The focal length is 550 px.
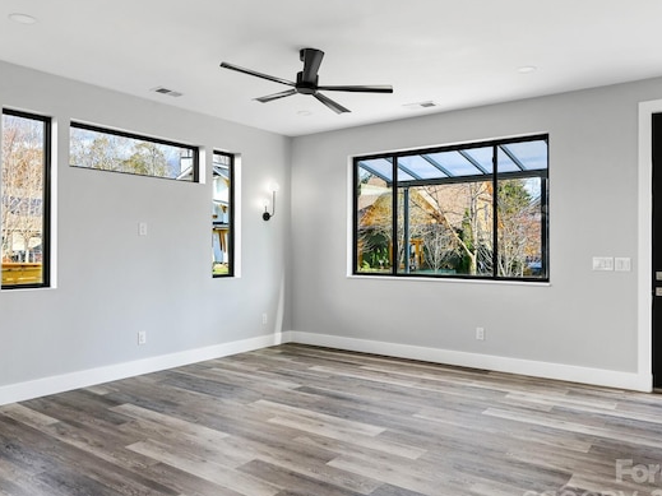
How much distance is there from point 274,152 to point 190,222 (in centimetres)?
159

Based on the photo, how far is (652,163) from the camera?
182 inches

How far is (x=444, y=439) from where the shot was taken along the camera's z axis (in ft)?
11.7

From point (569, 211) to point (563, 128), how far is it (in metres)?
0.77

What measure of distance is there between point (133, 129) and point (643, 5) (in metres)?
4.27

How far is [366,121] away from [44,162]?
10.8 ft

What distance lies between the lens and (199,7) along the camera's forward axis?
331 centimetres

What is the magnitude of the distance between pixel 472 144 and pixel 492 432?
313 centimetres

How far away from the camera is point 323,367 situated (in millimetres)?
5604

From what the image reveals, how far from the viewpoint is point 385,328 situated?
6267 millimetres

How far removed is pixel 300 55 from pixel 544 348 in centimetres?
344

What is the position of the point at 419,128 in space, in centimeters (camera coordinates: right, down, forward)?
(96, -131, 598)

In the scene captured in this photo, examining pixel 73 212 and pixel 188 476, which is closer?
pixel 188 476

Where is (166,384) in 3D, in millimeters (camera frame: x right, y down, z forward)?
(-1457, 1206, 4968)

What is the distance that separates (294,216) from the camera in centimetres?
706

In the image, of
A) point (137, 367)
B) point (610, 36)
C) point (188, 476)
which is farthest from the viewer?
point (137, 367)

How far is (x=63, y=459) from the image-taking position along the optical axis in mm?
3254

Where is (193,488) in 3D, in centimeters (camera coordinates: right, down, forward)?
(-70, 122, 286)

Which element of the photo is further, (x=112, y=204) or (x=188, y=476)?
(x=112, y=204)

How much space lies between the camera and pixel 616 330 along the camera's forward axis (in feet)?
15.7

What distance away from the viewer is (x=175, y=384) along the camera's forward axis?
16.3 feet

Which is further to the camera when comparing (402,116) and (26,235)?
(402,116)

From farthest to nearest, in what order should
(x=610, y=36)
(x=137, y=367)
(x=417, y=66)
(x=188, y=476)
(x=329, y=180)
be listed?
(x=329, y=180), (x=137, y=367), (x=417, y=66), (x=610, y=36), (x=188, y=476)
